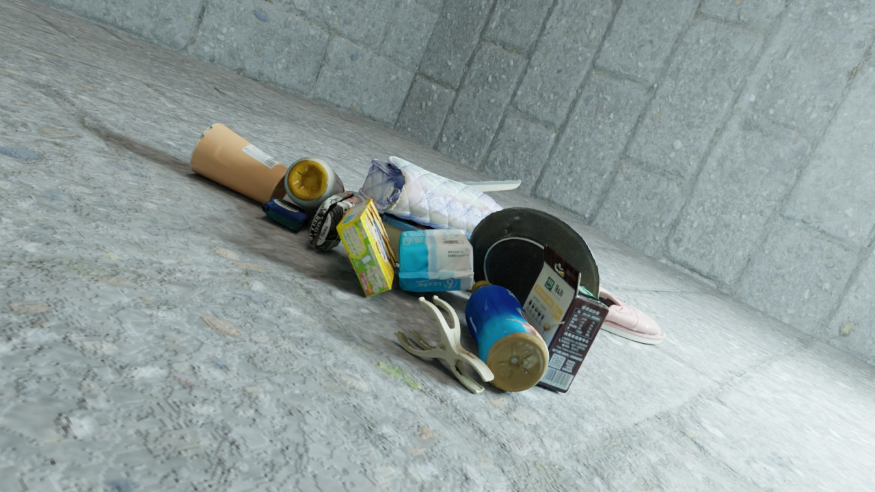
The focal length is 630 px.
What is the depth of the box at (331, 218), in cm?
82.9
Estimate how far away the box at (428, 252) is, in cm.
91.2
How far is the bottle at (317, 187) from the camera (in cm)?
91.1
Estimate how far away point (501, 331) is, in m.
0.65
